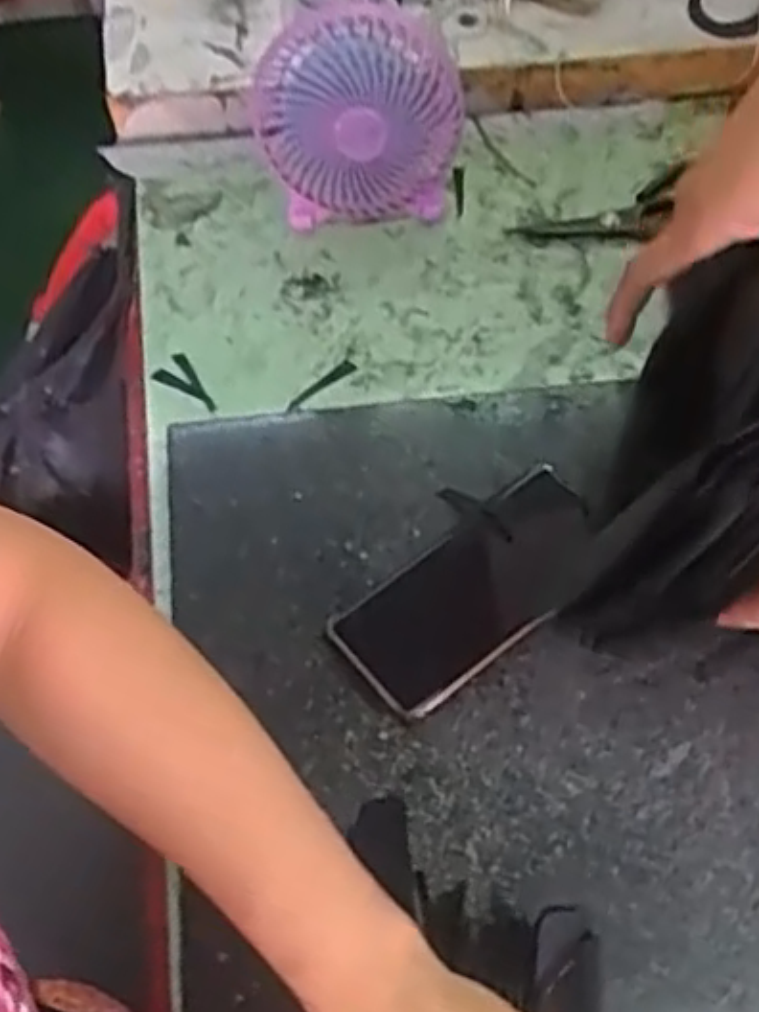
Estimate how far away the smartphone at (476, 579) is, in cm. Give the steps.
Edges: (362, 680), (582, 500)
Physical size across the line of sight ≈ 15.8 cm
Size in the image = √((582 − 362)² + (680 − 500)²) = 284 px
Focal length ≈ 1100 px
Depth = focal length × physical size ÷ size in the image = 1100 × 15.8 ÷ 284 = 61.2 cm
